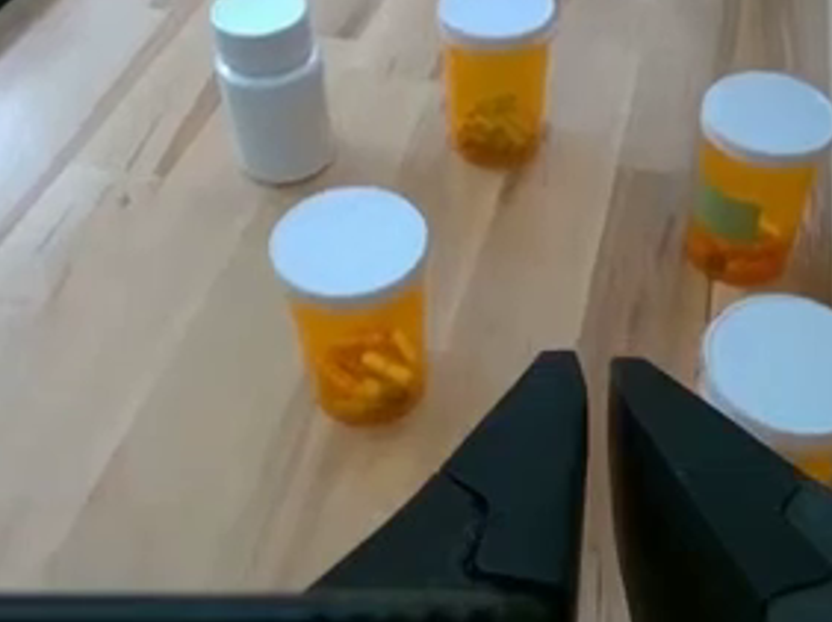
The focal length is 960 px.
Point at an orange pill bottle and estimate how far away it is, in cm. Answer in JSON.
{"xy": [349, 237], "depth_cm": 27.3}
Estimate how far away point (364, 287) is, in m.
0.261
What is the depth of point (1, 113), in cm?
41.8
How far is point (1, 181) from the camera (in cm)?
38.7
